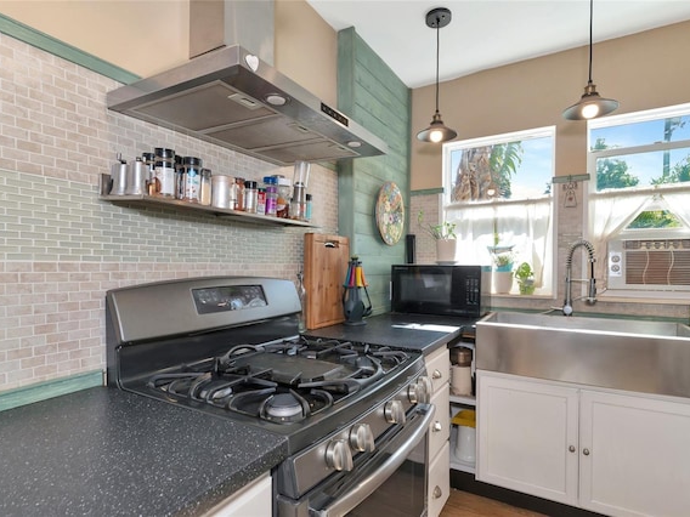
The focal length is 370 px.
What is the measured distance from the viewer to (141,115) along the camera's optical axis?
3.95ft

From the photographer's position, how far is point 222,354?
1361 mm

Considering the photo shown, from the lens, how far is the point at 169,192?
44.8 inches

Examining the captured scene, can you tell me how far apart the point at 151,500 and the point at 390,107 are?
2.64 m

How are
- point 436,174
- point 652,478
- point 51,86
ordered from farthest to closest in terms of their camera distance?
point 436,174 > point 652,478 > point 51,86

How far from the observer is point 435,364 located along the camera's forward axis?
174 cm

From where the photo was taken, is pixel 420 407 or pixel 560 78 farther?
pixel 560 78

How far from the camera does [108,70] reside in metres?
1.13

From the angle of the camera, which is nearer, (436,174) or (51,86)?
(51,86)

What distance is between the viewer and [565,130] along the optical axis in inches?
97.1

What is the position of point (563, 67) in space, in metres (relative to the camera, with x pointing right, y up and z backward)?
(1.47, 1.29, -2.47)

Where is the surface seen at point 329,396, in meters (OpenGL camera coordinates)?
(-0.04, -0.35, -0.95)

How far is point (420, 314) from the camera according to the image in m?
2.52

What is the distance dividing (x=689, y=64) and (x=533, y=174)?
3.24 feet

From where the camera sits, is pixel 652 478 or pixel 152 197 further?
pixel 652 478

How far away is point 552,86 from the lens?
8.23ft

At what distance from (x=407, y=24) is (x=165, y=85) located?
5.56ft

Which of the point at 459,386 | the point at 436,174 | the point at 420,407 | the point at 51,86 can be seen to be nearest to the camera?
the point at 51,86

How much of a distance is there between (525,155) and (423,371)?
6.48 feet

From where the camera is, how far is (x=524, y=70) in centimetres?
260

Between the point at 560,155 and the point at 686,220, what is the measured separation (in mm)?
804

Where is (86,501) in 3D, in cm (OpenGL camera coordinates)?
(-38, -36, -56)

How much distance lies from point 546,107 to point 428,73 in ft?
2.84
